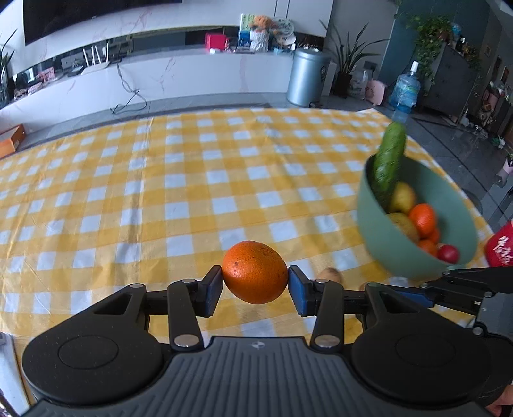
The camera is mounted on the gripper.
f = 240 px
real distance the yellow checked cloth located at (148,201) to the orange located at (255,272) - 0.23 metres
the orange located at (255,272) breadth - 0.04 metres
farther item, the orange located at (255,272) vs the yellow checked cloth located at (148,201) - the yellow checked cloth
